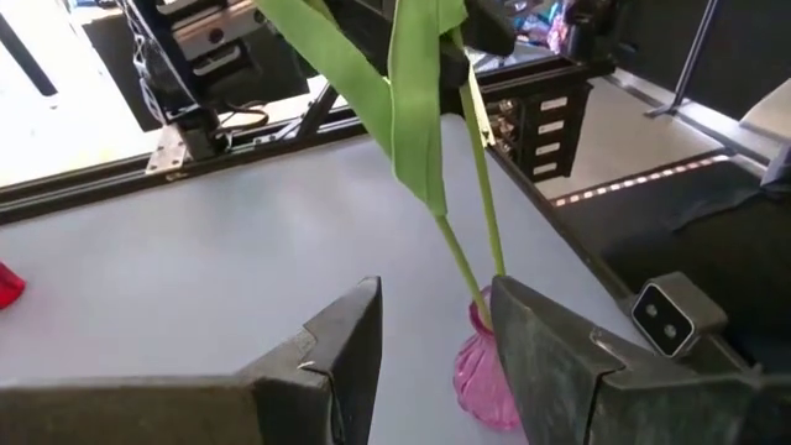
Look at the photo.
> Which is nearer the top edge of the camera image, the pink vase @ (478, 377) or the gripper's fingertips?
The gripper's fingertips.
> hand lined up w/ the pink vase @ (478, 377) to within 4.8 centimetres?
No.
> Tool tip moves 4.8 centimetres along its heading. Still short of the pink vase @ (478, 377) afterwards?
Yes.
